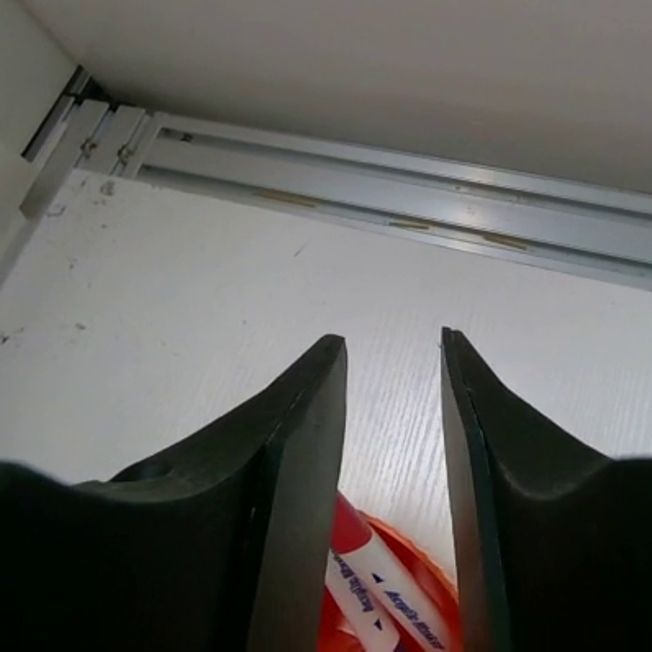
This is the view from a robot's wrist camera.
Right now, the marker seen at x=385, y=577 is 8.1 cm from the gripper tips.
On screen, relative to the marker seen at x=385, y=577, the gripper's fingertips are higher.
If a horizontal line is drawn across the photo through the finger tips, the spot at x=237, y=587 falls below it.
